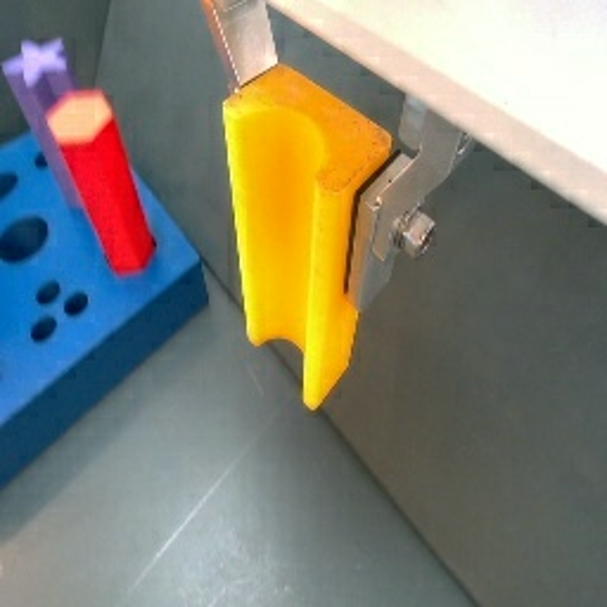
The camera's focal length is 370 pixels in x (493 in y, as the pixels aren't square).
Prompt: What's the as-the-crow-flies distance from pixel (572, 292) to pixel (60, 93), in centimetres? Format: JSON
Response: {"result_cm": 36.2}

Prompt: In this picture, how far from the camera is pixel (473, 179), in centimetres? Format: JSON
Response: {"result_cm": 24.1}

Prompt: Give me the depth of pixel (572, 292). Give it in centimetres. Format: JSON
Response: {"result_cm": 21.5}

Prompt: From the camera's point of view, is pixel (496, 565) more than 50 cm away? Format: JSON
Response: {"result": false}

